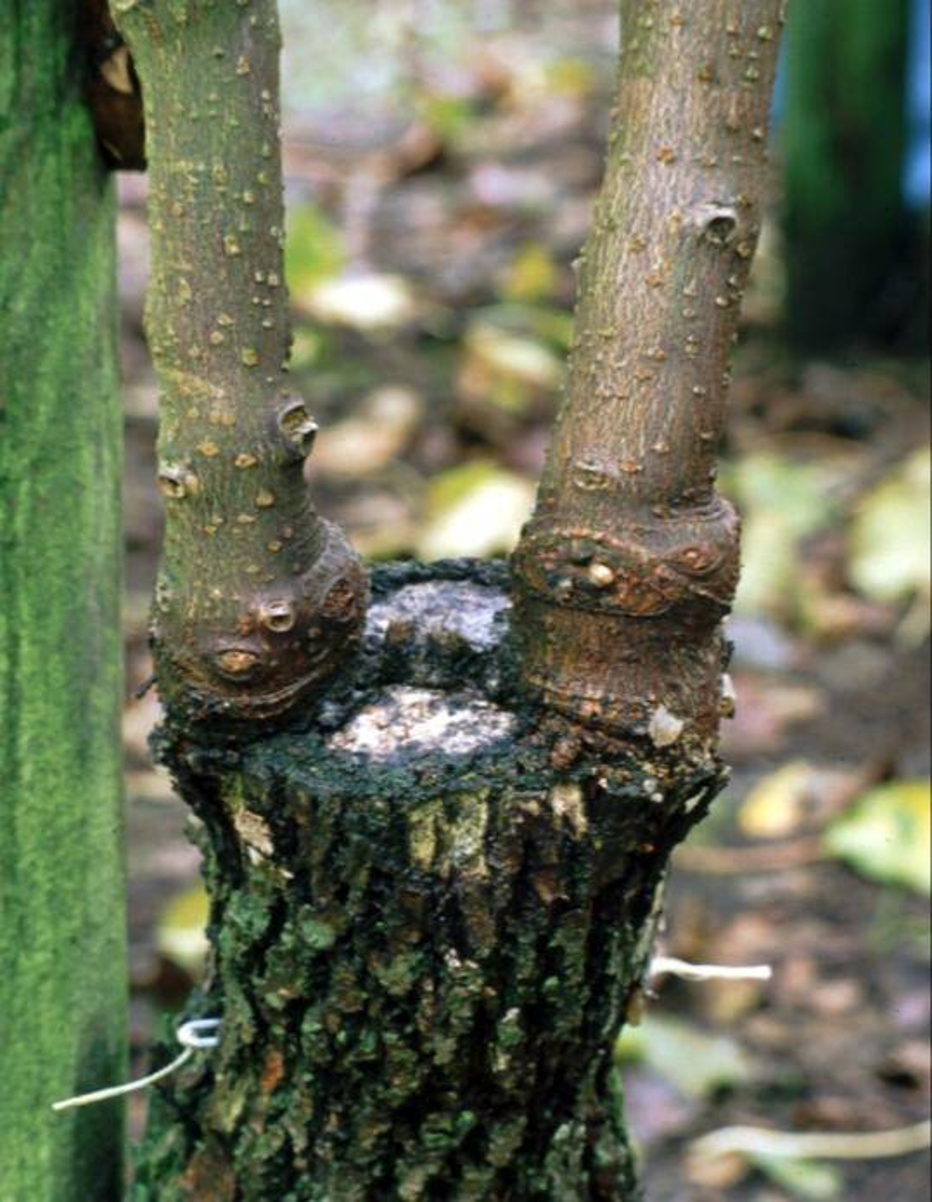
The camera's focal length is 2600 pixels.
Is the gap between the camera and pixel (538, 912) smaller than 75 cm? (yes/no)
yes

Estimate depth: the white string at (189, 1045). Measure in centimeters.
around 51 cm

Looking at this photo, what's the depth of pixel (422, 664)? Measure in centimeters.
around 50 cm

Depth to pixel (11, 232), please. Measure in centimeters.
around 48 cm

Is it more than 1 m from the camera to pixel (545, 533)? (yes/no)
no

